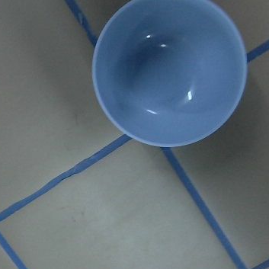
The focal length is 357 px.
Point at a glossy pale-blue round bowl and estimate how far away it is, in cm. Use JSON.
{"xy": [169, 67], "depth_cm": 41.3}
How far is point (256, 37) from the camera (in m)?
0.41
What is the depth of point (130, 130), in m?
0.38
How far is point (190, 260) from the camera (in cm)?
47.9
